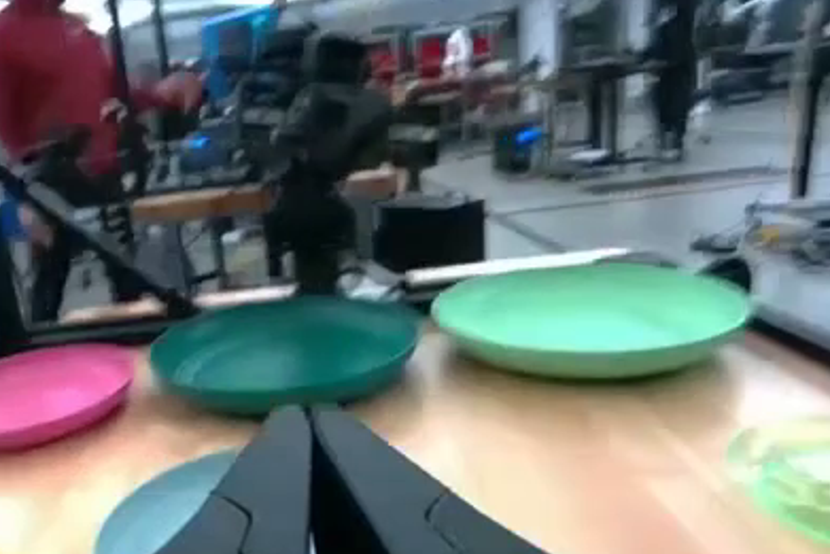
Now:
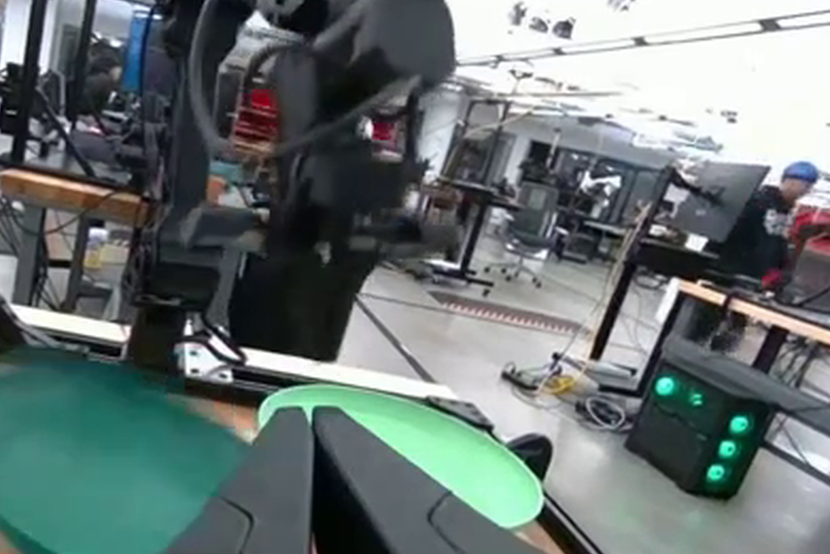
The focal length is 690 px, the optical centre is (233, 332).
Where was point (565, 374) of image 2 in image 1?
[768, 224]
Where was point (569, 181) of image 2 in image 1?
[709, 19]
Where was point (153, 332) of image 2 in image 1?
[312, 270]
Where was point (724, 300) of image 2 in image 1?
out of view
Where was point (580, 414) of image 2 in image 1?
[801, 261]
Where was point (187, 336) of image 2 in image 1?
[344, 270]
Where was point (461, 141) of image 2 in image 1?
[569, 21]
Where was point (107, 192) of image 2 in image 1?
[229, 190]
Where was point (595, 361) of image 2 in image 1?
[801, 199]
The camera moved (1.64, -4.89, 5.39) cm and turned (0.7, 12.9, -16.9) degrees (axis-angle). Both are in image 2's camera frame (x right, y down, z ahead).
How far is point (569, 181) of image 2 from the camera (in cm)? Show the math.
In image 1: (709, 19)
Lens distortion: small
Corrected for the turn = (709, 19) rotated by (-0.7, -12.9, 16.9) degrees = (565, 178)
Parallax in x = 565 - 569 = -4 px, too small to triangulate
Depth ≈ 521.0 cm
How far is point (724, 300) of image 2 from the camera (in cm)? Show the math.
In image 1: out of view, so can't triangulate
Depth ≈ 316.0 cm
